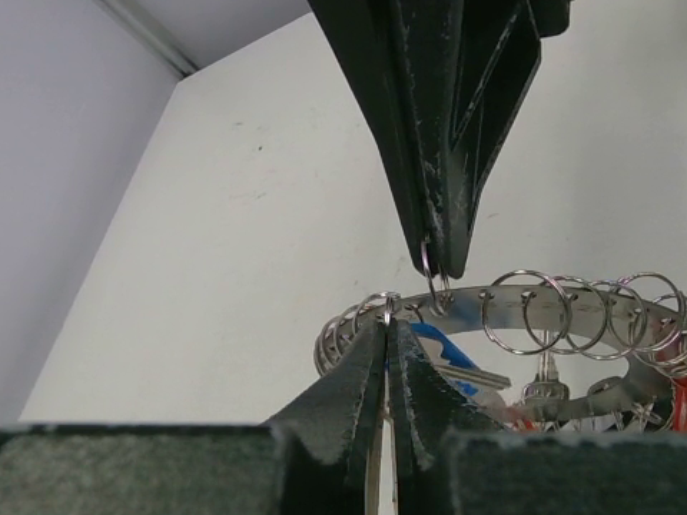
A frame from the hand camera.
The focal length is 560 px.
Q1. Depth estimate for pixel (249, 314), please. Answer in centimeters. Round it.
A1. ~47 centimeters.

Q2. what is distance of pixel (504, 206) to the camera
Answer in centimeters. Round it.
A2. ~36 centimeters.

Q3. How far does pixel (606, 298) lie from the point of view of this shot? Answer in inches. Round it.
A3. ~6 inches.

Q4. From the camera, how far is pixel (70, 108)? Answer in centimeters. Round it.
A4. ~75 centimeters.

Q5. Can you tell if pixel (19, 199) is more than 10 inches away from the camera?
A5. Yes.

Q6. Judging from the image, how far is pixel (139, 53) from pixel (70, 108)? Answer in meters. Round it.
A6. ~0.16 meters.

